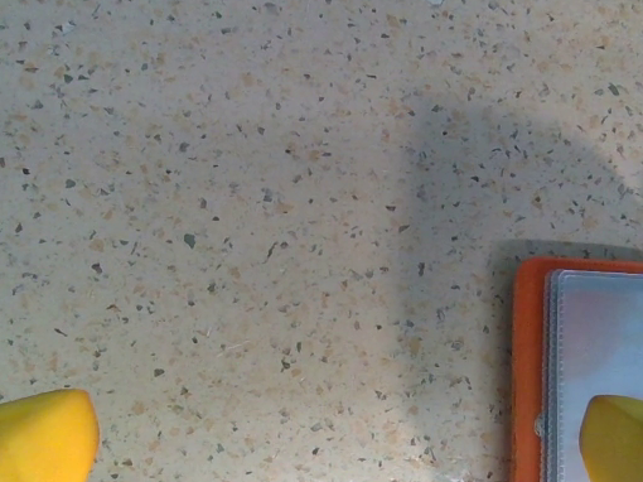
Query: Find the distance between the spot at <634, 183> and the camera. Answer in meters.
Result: 0.171 meters
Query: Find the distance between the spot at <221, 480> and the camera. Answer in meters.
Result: 0.145 meters
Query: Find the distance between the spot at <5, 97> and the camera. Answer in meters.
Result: 0.147 meters
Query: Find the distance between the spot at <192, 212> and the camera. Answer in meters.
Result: 0.151 meters
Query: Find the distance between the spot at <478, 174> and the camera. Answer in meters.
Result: 0.163 meters
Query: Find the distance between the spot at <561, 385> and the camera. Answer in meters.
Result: 0.145 meters
